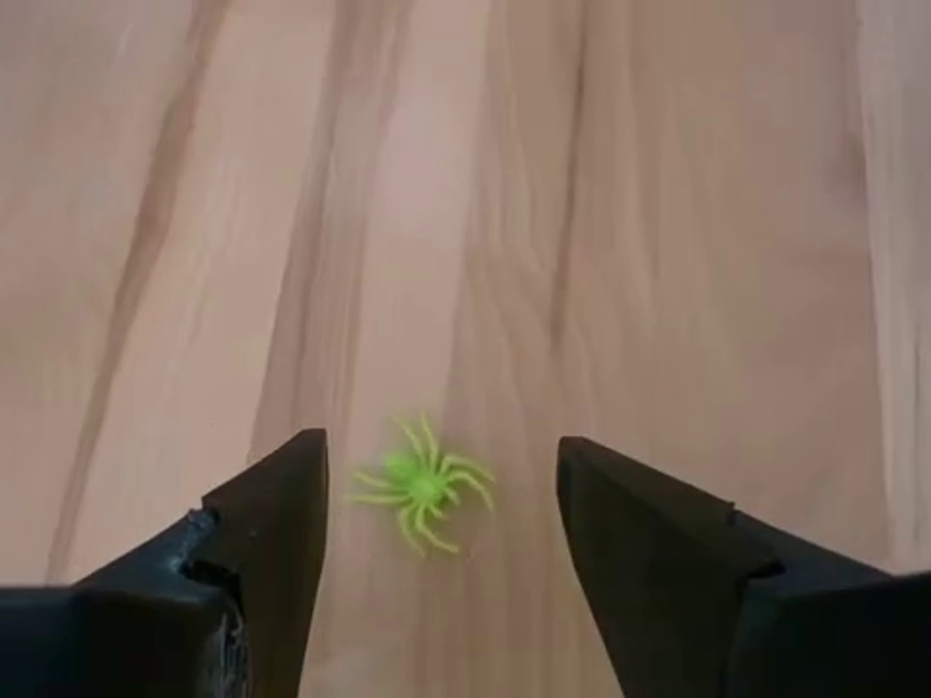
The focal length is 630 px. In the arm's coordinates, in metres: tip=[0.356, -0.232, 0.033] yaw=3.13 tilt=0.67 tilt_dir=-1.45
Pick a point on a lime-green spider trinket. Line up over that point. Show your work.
Lime-green spider trinket: pixel (421, 483)
Where the gripper would land: (436, 483)
Error right in the picture ~ -0.003 m
Error up in the picture ~ 0.000 m
Picture right, in the arm's axes = (cos(yaw), sin(yaw)) = (cos(3.13), sin(3.13)) = (-1.000, 0.012)
Picture up, in the arm's axes = (-sin(yaw), cos(yaw)) = (-0.012, -1.000)
Move = error right * picture right + error up * picture up = -0.003 * (-1.000, 0.012) + 0.000 * (-0.012, -1.000) = (0.003, 0.000) m
New position = tip + move = (0.356, -0.232) + (0.003, 0.000) = (0.359, -0.232) m
Length of the move = sqrt(0.003**2 + 0.000**2) = 0.003 m
Lined up before the move (within 0.02 m)? 0.003 < 0.02, so yes
